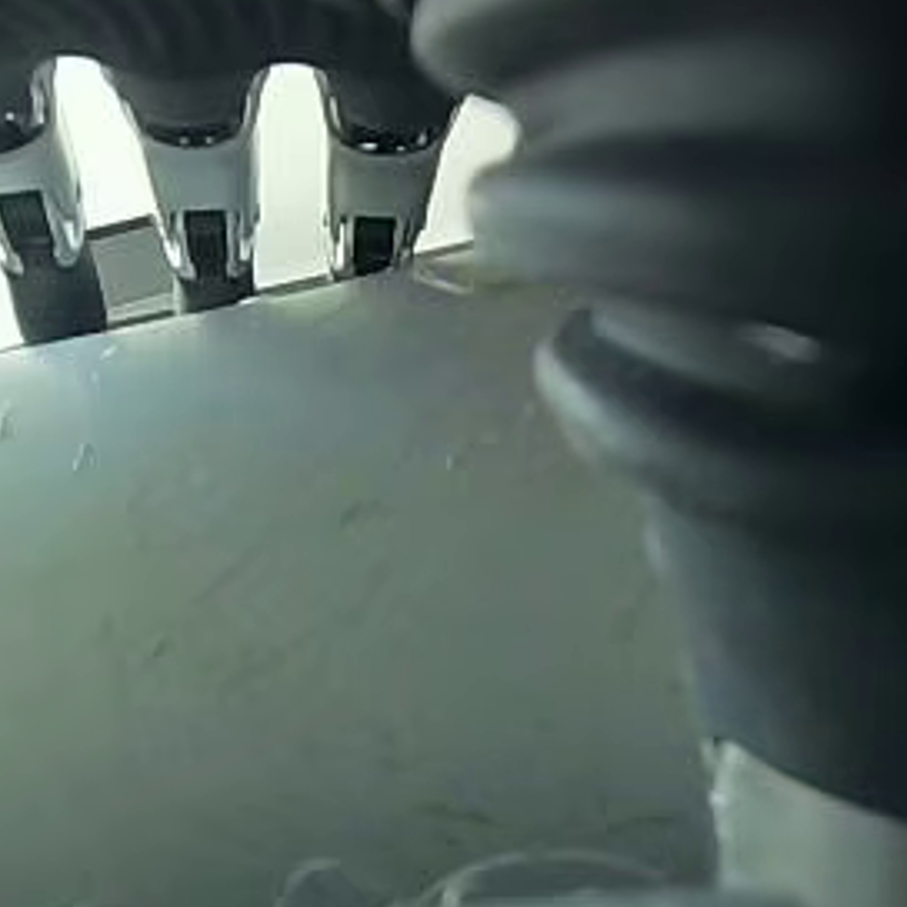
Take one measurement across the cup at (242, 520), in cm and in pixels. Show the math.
Real size ~ 5.3 cm
Edges: (220, 314), (282, 887)
Size in the image = sqrt((282 - 220)**2 + (887 - 314)**2) = 576 px
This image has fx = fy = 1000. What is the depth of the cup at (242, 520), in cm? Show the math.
Depth = focal length * real size / size in the image = 1000 * 5.3 / 576 = 9.2 cm
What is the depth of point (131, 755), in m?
0.085
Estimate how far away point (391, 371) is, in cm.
9.7
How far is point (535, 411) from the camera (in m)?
0.092
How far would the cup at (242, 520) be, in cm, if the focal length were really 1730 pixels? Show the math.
Depth = focal length * real size / size in the image = 1730 * 5.3 / 576 = 15.9 cm
